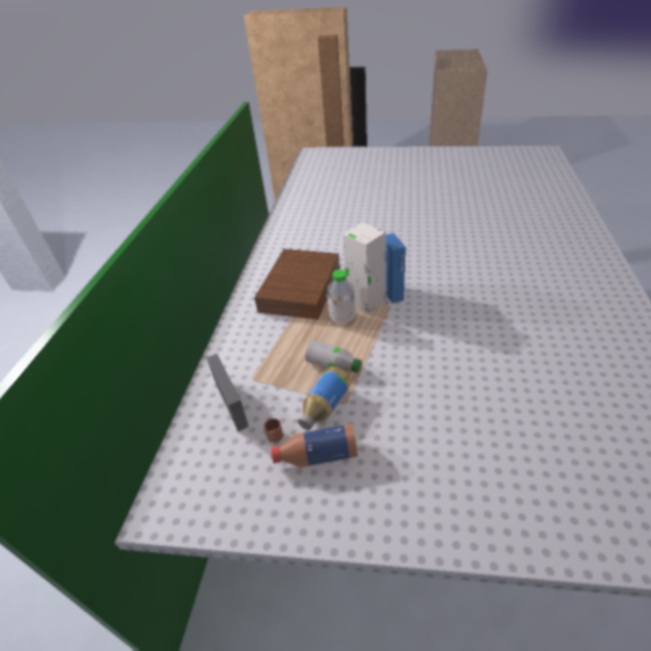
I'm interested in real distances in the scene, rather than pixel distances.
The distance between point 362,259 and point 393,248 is 8.4 centimetres.
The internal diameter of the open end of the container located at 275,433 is 3.0 centimetres.
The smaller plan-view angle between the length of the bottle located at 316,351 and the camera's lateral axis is 28°.
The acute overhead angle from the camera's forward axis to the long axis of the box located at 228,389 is 23°.
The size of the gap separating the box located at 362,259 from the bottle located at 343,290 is 1.8 centimetres.
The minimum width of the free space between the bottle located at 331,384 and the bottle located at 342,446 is 1.4 centimetres.
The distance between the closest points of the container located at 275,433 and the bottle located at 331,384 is 3.1 centimetres.
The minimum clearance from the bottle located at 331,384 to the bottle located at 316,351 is 2.0 centimetres.
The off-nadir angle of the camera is 49°.
